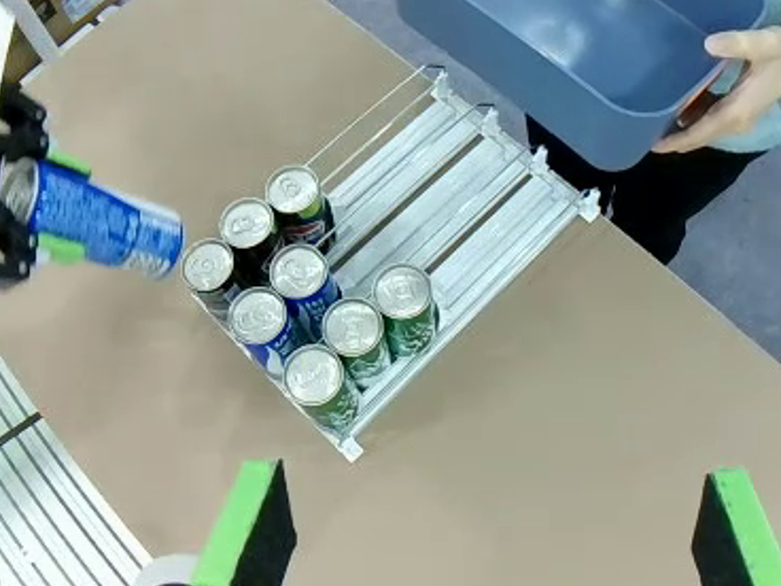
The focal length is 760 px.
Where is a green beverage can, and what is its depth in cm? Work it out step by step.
Position in the image: (404, 296)
Endpoints: (382, 315), (434, 303)
Size in the image = sqrt((434 - 382)^2 + (315 - 303)^2) = 53 px
True size ≈ 4.5 cm
Depth = focal length * true size / size in the image = 760 * 4.5 / 53 = 64.5 cm
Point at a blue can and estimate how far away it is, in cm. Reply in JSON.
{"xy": [115, 230], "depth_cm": 46.5}
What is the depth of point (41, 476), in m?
0.830
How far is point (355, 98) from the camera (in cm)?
88.4
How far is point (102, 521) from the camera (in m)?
0.816
